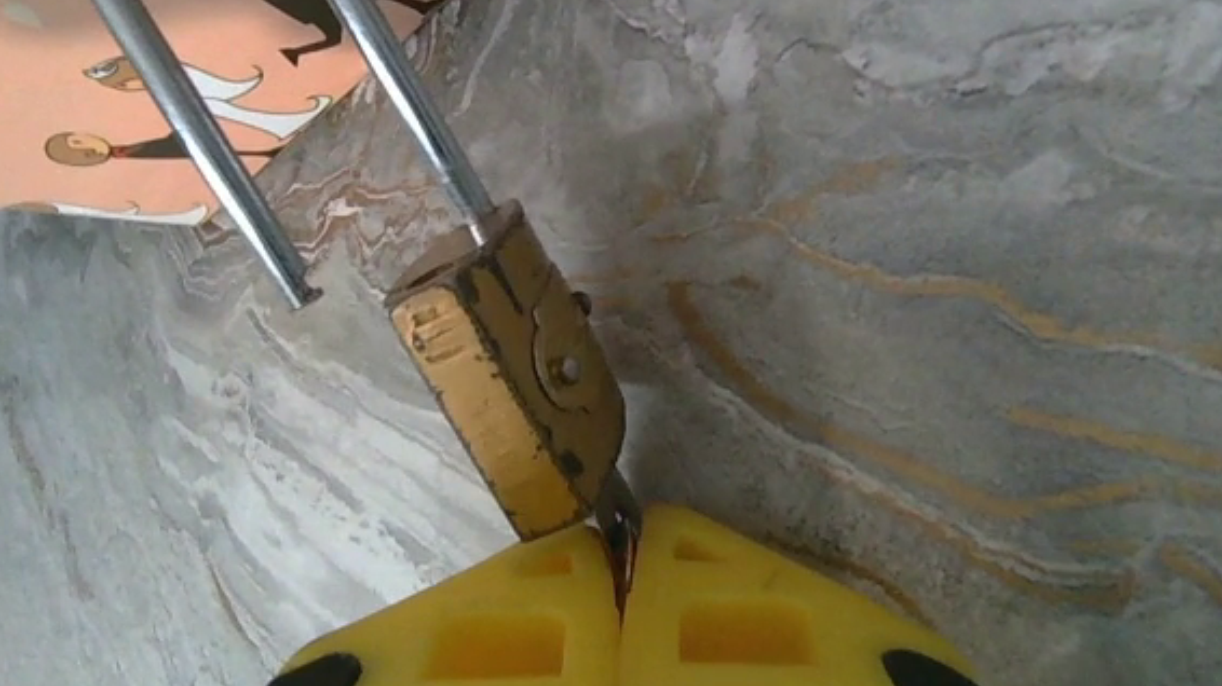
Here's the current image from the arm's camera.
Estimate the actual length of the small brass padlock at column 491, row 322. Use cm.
3.0 cm.
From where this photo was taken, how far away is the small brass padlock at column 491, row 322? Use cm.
7.8 cm.
